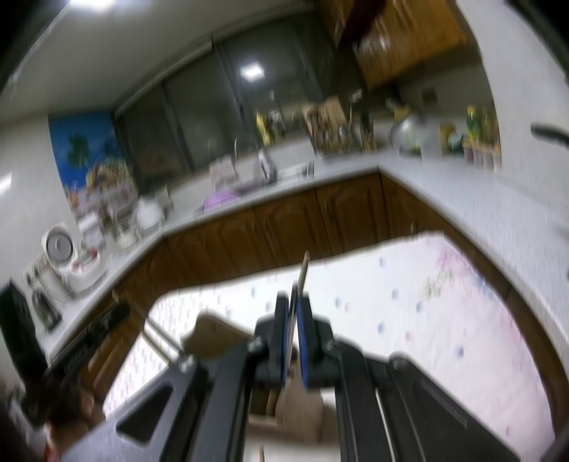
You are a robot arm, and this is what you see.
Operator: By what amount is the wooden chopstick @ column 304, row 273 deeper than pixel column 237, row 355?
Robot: 82 millimeters
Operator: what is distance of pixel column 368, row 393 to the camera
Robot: 49 millimeters
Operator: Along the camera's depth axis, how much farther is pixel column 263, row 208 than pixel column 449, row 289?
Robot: 913 millimeters
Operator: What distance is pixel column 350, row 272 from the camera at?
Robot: 440 millimeters
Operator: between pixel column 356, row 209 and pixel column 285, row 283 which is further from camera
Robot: Pixel column 356, row 209
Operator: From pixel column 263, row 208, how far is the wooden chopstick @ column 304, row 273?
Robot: 1094 millimeters
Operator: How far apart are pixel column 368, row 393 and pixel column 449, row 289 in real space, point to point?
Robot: 359 millimeters
